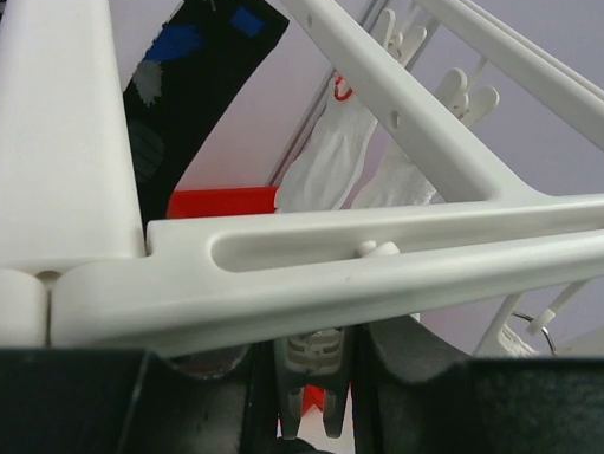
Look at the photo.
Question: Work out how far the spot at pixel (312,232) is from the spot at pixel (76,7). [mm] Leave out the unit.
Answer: 98

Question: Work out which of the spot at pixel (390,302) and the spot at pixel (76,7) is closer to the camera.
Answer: spot at pixel (390,302)

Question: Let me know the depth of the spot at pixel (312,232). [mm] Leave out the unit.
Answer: 78

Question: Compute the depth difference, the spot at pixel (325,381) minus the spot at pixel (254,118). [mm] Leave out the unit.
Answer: -795

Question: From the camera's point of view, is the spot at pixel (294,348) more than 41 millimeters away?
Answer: Yes

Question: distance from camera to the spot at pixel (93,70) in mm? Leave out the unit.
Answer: 103

